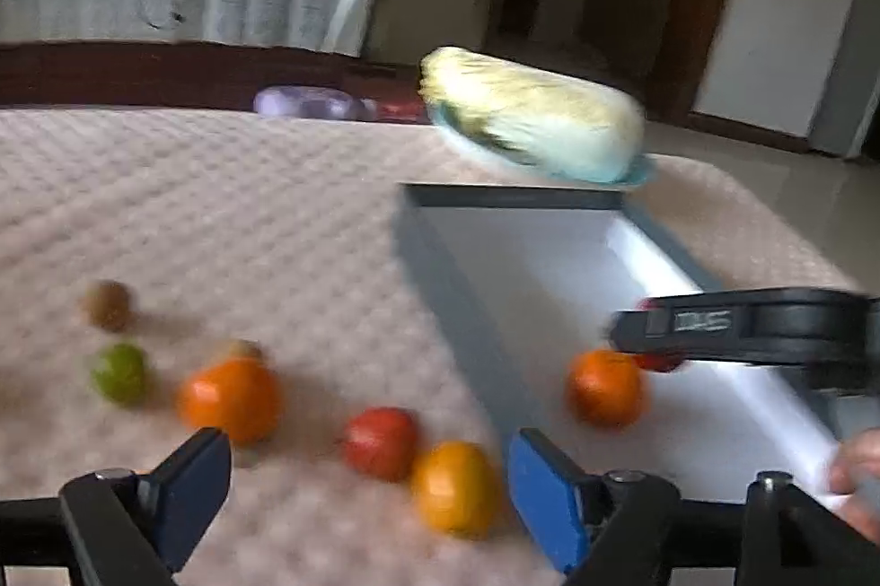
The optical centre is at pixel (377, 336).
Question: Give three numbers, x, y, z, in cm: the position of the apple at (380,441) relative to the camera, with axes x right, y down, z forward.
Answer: (0.3, 6.1, 25.4)

